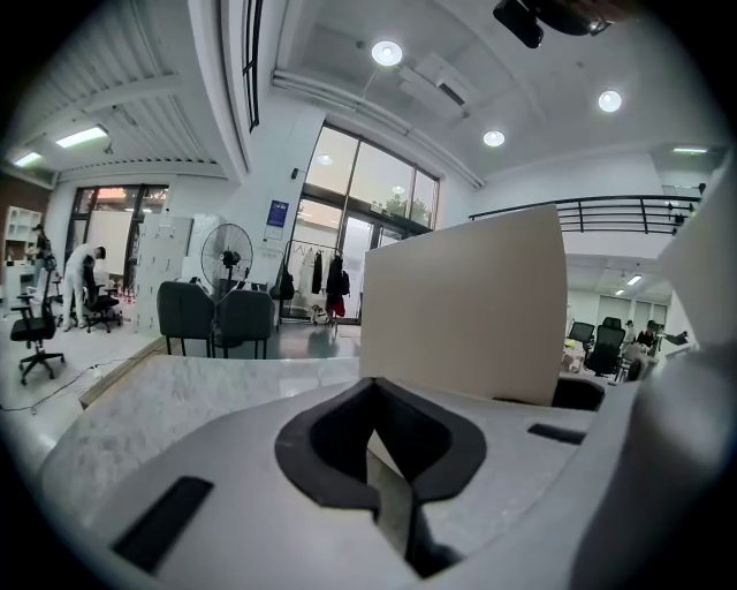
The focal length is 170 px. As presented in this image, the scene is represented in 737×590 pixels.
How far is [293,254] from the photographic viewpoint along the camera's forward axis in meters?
2.971

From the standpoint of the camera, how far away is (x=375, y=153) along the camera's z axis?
3.648 meters

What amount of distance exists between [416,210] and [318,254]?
300.6cm

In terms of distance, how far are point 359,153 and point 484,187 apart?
4130 millimetres

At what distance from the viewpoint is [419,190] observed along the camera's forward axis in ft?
14.239

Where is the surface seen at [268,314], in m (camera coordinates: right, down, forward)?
(-0.784, 0.168, 1.223)

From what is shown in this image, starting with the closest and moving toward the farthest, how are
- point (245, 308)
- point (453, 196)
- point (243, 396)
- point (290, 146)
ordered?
point (243, 396) < point (245, 308) < point (290, 146) < point (453, 196)

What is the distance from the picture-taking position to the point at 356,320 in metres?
3.874

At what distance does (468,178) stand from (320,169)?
4357 mm

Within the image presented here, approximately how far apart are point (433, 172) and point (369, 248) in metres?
3.181

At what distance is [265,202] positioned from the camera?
2.518m

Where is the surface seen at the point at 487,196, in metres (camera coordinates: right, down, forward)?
(3.690, -3.028, 4.480)

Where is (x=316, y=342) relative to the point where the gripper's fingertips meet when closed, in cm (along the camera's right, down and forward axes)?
(-84.0, 71.9, 241.6)

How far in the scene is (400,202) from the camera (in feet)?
13.416

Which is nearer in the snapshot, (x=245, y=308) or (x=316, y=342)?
(x=245, y=308)

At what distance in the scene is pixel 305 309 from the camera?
128.05 inches

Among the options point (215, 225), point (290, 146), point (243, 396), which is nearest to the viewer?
point (243, 396)

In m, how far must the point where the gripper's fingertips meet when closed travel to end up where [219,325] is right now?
1.468

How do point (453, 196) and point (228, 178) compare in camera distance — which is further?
point (453, 196)

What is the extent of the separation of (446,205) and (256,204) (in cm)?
461.0

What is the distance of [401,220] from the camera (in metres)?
4.083

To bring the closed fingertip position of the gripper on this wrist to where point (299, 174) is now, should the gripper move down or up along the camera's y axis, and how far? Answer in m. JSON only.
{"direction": "up", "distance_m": 2.232}

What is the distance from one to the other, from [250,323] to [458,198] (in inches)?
231.97

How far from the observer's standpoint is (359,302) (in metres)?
3.868

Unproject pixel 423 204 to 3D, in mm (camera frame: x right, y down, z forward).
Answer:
(1460, -2447, 4444)

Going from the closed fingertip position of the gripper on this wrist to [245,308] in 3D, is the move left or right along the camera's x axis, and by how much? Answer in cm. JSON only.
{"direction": "left", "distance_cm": 90.0}

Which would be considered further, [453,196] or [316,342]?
[453,196]
